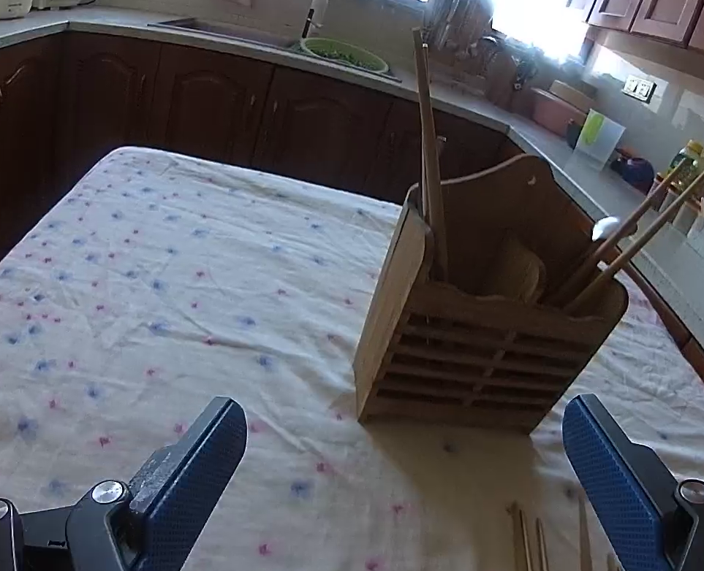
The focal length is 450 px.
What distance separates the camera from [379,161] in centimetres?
130.0

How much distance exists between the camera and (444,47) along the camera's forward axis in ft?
4.617

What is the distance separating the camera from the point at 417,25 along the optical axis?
4.969 feet

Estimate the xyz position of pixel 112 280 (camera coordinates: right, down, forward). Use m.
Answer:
(-0.190, -0.004, 0.322)

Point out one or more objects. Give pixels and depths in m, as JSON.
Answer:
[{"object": "worktop", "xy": [130, 310], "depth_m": 0.304}]

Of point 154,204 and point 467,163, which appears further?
point 467,163

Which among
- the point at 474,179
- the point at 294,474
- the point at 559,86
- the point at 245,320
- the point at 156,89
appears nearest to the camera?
the point at 294,474

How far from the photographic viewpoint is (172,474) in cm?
7.9

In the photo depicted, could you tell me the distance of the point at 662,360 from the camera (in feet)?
1.512

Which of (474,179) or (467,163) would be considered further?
(467,163)

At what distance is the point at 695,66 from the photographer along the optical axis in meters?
0.937

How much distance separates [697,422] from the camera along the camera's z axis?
0.372m

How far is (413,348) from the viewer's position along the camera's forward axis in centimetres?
25.4

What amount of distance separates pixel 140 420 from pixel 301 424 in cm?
9.9

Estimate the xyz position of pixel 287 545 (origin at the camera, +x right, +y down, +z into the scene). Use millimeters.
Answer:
(-36, 134, 204)

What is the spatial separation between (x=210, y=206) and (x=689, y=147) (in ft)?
4.359

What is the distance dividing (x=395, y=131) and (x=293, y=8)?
73.1cm

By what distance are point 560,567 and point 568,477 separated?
0.080 meters
